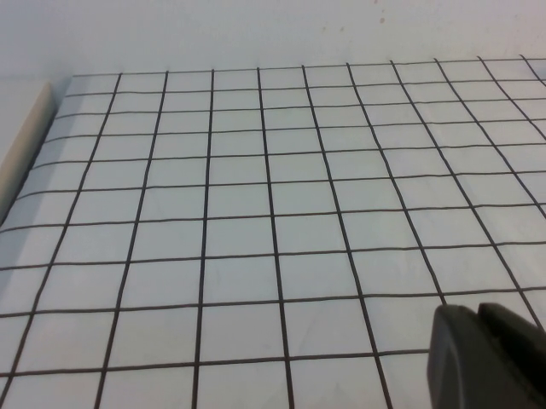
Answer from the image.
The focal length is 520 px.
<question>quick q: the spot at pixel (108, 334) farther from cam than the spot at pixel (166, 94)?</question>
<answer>nope</answer>
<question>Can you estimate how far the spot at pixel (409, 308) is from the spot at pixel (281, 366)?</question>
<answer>~3.5 inches</answer>
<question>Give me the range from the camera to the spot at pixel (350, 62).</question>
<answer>~22.9 inches</answer>
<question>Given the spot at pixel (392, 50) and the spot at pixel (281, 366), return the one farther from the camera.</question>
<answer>the spot at pixel (392, 50)</answer>
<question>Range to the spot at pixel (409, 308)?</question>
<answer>~12.5 inches</answer>
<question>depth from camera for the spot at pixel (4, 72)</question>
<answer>~21.8 inches</answer>
